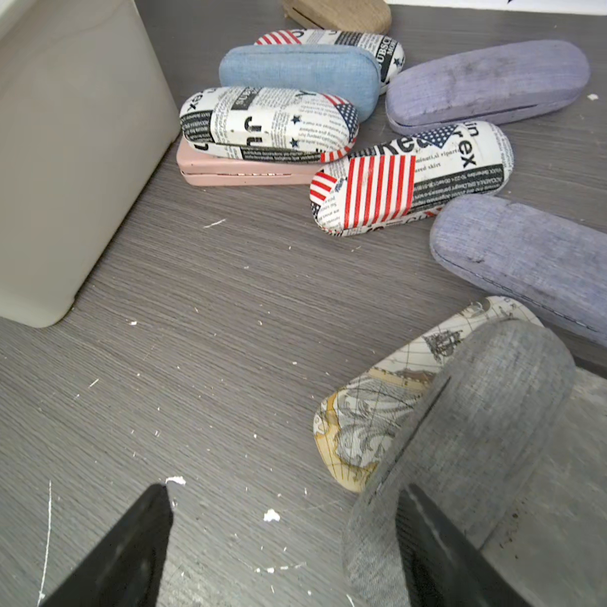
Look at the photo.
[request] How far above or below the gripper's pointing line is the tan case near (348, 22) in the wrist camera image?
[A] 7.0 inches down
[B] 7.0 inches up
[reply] B
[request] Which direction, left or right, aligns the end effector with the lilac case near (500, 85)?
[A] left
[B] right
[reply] B
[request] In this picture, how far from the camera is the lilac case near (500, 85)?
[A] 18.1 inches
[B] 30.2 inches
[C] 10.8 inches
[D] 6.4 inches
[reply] C
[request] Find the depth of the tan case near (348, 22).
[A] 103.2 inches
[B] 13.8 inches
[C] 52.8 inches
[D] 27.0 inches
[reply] B
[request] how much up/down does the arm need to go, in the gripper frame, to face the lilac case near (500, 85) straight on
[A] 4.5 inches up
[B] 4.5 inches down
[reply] A
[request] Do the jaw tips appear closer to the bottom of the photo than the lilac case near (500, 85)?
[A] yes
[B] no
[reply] A
